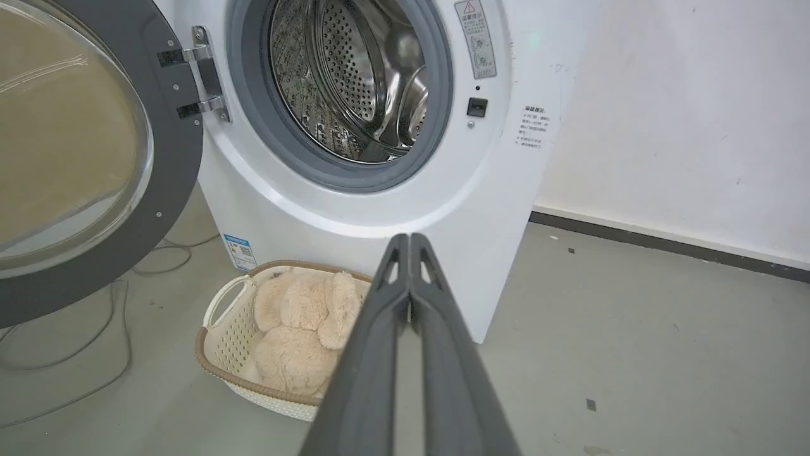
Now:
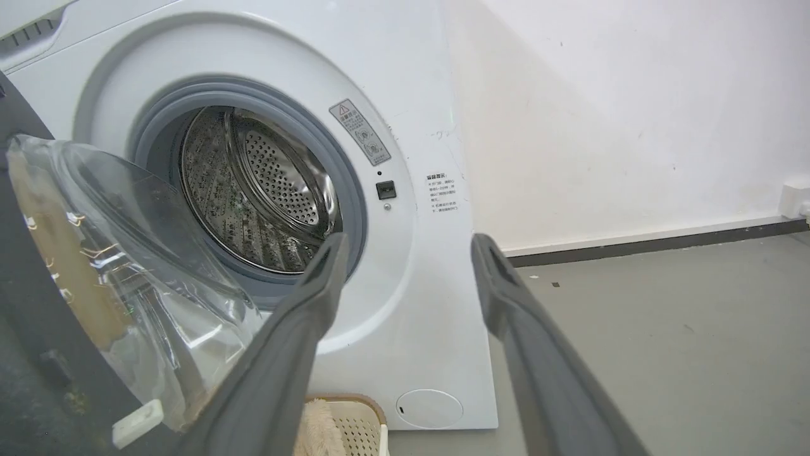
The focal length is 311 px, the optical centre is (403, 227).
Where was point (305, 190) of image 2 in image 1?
[369, 82]
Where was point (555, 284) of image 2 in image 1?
[571, 250]
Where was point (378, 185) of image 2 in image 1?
[472, 99]
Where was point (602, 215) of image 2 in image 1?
[645, 203]
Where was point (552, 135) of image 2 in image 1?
[636, 106]
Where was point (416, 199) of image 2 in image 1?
[504, 126]
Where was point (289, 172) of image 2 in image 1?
[358, 58]
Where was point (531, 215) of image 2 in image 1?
[577, 180]
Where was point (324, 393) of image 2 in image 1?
[352, 270]
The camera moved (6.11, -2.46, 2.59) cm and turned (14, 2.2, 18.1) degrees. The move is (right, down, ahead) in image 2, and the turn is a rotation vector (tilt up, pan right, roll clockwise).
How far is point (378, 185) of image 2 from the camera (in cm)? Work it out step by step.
Same point in image 1: (472, 99)
Lens distortion: small
Corrected for the turn = (472, 99) rotated by (-14, -2.2, -18.1) degrees = (427, 169)
Shift in x = 427 − 378 = 49 px
Pixels from centre = 427 − 403 = 24 px
Depth = (focal length × move right − pixels from centre × move ahead) / shift = (311 × 6.11 − 24 × 2.59) / 49 = (1900.21 − 62.16) / 49 = 1838.05 / 49 = 37.5 cm
